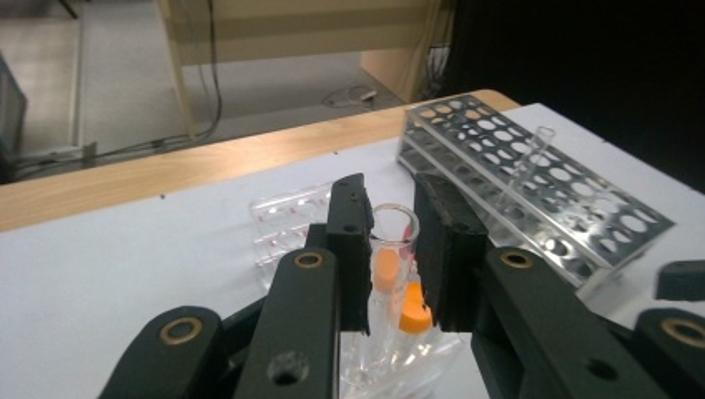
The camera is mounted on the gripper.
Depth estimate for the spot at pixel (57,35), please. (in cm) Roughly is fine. 238 centimeters.
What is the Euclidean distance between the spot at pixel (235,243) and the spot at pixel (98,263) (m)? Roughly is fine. 0.11 meters.
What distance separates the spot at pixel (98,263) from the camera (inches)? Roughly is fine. 12 inches.
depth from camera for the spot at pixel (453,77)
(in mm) 1508 millimeters.
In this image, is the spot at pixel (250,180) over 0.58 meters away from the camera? No.
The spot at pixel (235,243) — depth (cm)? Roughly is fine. 33 centimeters.
